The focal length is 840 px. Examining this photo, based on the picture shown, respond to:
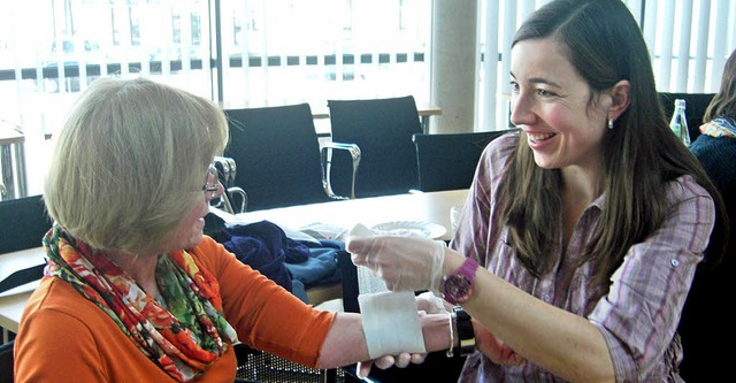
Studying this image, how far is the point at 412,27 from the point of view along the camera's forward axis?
6.16 m

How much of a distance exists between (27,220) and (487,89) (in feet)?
14.7

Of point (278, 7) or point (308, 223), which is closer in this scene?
point (308, 223)

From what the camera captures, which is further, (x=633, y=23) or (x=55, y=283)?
(x=633, y=23)

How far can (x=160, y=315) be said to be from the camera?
1.41 meters

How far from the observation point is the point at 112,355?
1295 millimetres

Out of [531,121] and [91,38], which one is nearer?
[531,121]

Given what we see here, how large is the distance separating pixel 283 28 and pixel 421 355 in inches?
168

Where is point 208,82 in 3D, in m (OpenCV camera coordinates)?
(-1.06, -0.73, 5.60)

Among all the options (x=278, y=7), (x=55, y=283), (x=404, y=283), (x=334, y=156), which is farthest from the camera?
(x=278, y=7)

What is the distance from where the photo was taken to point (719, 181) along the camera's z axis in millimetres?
2416

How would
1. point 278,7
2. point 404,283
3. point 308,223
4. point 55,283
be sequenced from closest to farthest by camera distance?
point 55,283 < point 404,283 < point 308,223 < point 278,7

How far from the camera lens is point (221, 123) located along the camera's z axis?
1.44 m

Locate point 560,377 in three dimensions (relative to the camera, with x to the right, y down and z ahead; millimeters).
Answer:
(384, 371, 1672)

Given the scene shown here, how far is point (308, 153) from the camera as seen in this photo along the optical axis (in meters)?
4.18

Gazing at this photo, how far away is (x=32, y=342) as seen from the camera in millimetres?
1238

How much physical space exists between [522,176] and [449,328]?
38cm

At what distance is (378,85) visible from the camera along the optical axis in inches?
243

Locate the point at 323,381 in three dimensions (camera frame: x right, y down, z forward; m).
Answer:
(-0.13, 0.55, 2.45)

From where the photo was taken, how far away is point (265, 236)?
7.29 ft

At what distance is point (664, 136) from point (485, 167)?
0.41m

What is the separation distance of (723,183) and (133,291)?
5.71 feet

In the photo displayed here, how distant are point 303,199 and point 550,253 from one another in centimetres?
249
